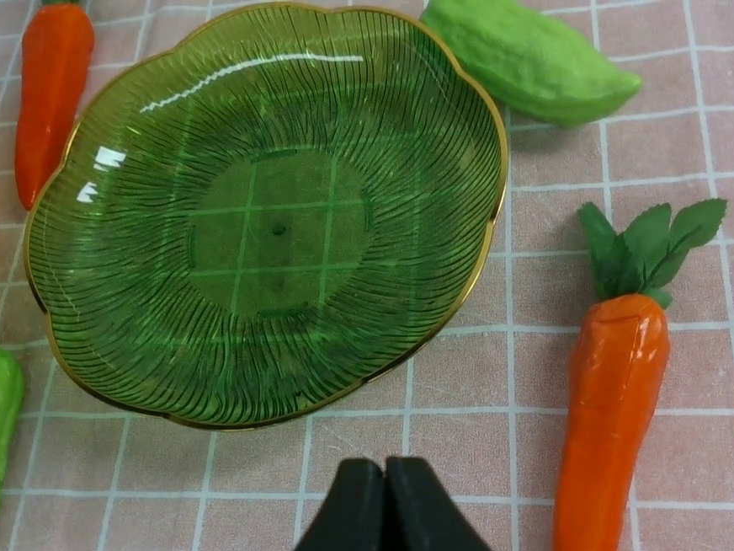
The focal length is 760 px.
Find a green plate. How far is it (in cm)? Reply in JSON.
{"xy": [257, 243], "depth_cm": 41.9}
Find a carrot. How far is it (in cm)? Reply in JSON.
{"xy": [620, 355], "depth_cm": 31.2}
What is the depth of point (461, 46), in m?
0.39
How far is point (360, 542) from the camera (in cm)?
8.9
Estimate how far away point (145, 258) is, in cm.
42.6
